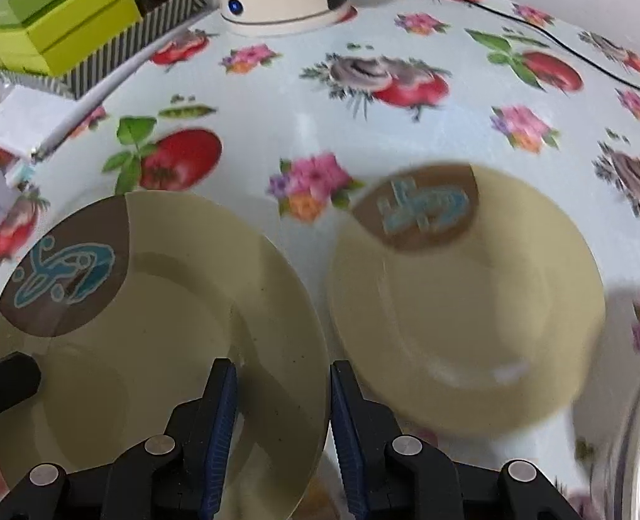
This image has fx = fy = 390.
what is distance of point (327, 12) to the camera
13.2 inches.
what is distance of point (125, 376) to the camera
5.0 inches.
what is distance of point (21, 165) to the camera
26.5 inches.
